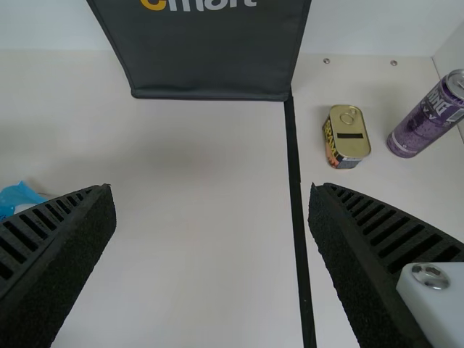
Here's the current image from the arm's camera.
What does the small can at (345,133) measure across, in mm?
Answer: 65 millimetres.
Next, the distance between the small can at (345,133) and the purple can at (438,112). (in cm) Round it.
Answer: 13 centimetres.
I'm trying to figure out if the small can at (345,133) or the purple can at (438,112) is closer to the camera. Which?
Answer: The purple can.
